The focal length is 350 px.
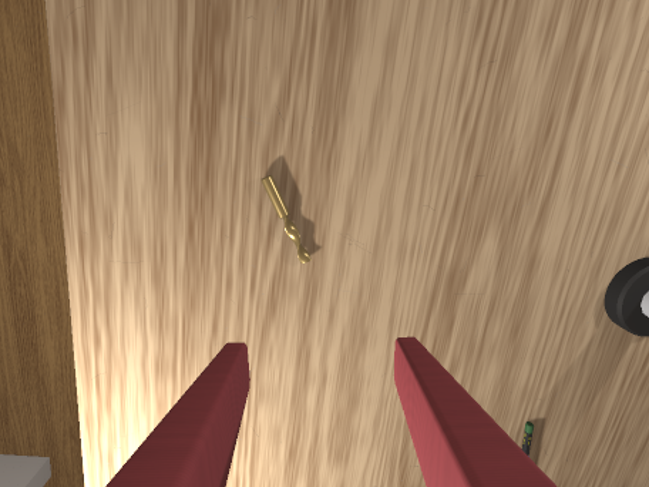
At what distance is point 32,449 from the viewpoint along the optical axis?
1.544 metres

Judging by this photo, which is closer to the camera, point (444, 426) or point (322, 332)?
point (444, 426)

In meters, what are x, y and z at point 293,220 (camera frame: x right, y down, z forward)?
(-0.032, -0.025, 0.365)

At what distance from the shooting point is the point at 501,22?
1.054ft

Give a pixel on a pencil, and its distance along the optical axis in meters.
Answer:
[527, 437], 0.449 meters

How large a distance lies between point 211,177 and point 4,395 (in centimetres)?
179.4

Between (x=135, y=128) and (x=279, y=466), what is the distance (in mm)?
432

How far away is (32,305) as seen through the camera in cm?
135.5

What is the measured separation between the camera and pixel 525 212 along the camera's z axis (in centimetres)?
37.4

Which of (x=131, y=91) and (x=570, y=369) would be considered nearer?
(x=131, y=91)

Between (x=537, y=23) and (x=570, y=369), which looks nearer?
(x=537, y=23)

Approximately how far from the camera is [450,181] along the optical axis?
0.361m

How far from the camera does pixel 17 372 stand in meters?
1.435

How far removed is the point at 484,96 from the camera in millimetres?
339

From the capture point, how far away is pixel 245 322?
39.6 centimetres

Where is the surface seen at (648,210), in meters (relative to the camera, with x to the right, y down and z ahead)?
(0.345, -0.036, 0.379)

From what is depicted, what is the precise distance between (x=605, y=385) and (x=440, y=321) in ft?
0.762

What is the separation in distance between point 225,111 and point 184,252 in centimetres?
15.1
